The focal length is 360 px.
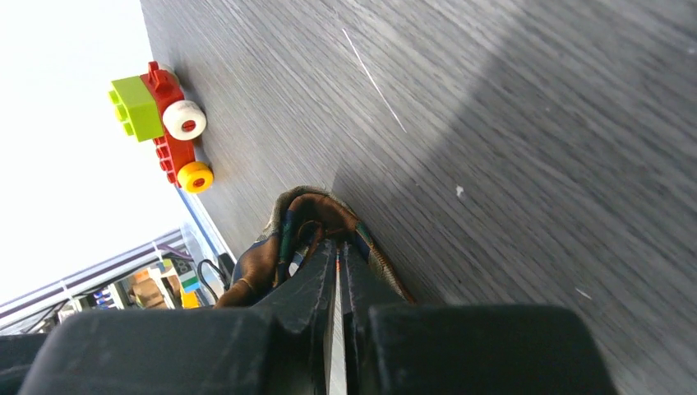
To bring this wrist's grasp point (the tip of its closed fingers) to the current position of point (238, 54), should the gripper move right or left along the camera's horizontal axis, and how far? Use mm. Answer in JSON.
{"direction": "left", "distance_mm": 48}

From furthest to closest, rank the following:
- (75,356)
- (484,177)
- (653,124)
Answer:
1. (484,177)
2. (653,124)
3. (75,356)

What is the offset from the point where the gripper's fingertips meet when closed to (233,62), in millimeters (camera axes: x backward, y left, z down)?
(-31, 54, -89)

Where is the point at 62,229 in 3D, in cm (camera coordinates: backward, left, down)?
(-50.1, 40.2, 3.9)

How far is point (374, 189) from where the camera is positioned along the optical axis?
127 mm

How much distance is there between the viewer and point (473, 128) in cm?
8.5

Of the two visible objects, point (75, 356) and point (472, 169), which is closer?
point (75, 356)

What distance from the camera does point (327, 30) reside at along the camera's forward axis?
0.113 m

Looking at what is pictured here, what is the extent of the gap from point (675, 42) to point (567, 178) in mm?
27

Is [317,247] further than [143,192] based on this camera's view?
No

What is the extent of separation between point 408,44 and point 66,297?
2.346 ft

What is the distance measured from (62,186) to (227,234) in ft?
0.847

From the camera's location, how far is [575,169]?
0.229 feet

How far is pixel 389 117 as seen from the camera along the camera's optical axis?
0.348 feet

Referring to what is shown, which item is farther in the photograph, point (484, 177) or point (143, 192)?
point (143, 192)

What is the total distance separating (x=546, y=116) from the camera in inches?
2.76

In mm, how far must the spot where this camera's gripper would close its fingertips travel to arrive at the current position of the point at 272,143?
67

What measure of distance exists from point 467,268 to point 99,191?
1.770 ft

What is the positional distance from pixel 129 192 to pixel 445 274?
0.544m

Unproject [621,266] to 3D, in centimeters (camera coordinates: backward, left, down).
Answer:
(-7.0, -5.5, 1.3)

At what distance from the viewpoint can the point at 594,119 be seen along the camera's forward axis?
0.208 ft

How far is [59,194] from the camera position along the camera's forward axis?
453 millimetres

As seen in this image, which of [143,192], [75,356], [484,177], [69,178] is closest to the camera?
[75,356]

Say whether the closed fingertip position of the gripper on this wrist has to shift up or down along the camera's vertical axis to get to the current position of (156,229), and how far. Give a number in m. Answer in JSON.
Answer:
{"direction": "down", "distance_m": 0.031}

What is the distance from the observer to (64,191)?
0.453 m

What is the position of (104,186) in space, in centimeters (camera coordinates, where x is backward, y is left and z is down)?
(-48.8, 33.2, -2.2)

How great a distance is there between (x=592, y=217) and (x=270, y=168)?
15.6cm
